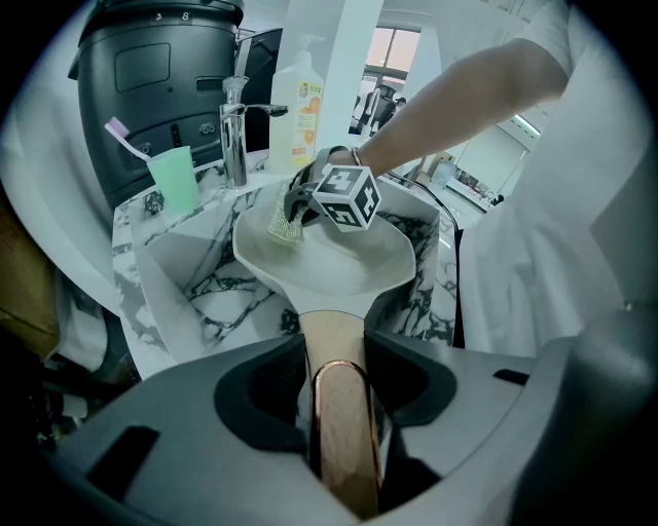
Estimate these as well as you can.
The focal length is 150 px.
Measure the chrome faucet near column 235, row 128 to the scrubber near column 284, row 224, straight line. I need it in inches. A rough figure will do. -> 8 in.
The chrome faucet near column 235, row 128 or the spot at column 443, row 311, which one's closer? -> The spot at column 443, row 311.
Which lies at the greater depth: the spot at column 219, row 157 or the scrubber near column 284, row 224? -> The spot at column 219, row 157.
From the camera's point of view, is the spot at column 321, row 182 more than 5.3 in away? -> Yes.
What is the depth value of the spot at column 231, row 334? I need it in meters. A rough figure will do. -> 0.22 m.
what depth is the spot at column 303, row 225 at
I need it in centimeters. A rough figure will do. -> 35 cm.
